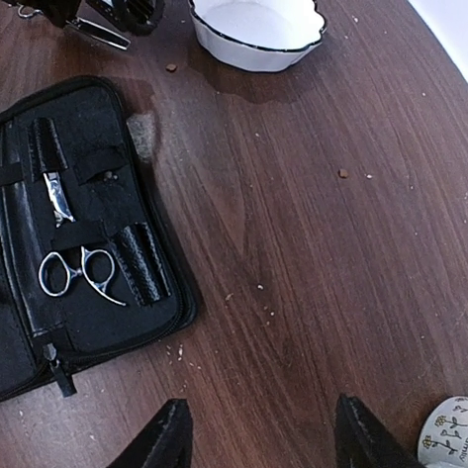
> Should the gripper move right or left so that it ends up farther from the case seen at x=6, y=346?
right
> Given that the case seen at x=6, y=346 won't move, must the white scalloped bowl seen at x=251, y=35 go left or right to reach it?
left
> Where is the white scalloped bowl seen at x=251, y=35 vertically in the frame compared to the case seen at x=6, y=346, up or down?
up
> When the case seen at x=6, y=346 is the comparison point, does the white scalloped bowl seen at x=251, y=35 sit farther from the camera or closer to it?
farther
